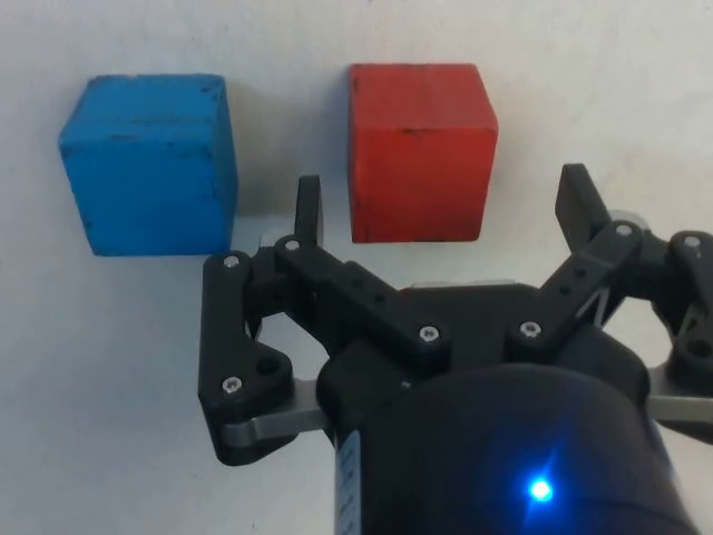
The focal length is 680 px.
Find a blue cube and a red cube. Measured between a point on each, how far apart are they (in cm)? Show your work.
Blue cube: pixel (149, 164), depth ≈ 22.7 cm
Red cube: pixel (421, 149), depth ≈ 22.9 cm
Offset in the image plane ≈ 9.1 cm
Depth offset = 22.9 - 22.7 = 0.2 cm
Distance = √(offset in the image plane² + depth offset²) = √(9.1² + 0.2²) = 9.1 cm
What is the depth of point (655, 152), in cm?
29.4
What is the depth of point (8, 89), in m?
0.260
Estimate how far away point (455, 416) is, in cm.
11.4
